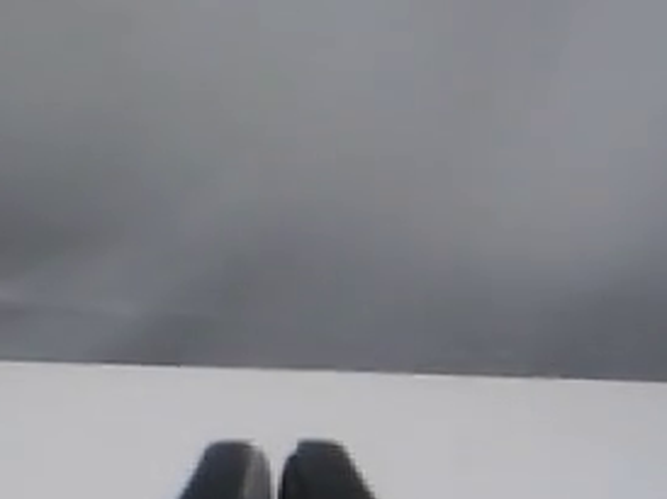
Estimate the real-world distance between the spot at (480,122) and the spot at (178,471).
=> ~0.274 meters
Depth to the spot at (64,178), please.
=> ~0.766 meters
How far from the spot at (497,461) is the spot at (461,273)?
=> ~0.193 meters
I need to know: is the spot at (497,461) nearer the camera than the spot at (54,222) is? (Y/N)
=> Y
